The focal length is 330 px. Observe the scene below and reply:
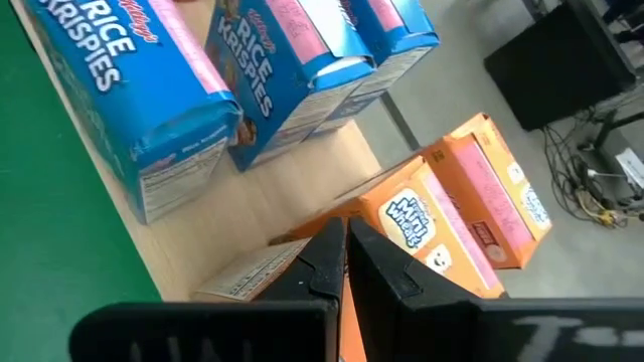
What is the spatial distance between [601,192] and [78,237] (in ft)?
9.930

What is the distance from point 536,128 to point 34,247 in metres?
2.540

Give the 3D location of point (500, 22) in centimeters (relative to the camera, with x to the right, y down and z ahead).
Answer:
(140.8, -124.4, 255.9)

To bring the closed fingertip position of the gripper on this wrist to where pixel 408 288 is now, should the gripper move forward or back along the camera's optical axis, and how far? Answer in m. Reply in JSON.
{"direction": "back", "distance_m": 0.047}

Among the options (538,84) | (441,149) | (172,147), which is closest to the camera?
(172,147)

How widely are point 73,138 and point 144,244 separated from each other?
0.207m

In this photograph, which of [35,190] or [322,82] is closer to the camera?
[322,82]

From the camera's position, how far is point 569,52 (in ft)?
6.140

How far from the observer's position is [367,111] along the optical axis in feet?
5.391

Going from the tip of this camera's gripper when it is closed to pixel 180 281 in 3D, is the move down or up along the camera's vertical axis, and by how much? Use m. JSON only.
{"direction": "down", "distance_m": 0.042}

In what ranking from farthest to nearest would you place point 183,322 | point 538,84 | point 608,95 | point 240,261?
point 538,84, point 608,95, point 240,261, point 183,322

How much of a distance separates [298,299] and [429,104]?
1.967m

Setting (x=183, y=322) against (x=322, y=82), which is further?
(x=322, y=82)

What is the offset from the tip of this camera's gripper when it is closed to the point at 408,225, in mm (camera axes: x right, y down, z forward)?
(24, -1, 20)

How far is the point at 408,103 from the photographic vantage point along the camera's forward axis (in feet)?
5.883

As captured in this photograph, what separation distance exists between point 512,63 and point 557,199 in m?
0.941

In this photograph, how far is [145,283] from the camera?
31.4 centimetres

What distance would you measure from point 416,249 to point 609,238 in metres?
2.941

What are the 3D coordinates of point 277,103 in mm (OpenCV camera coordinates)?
(-21, -37, 159)

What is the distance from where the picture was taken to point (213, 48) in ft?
0.613

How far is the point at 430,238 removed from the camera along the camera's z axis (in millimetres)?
132

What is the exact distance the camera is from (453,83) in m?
2.033

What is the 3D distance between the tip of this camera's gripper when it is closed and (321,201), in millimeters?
149

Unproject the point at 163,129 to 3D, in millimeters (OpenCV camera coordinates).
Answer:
(-48, -16, 100)

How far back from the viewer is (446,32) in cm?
217.6

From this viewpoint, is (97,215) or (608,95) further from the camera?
(608,95)

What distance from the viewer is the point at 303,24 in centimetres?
13.5
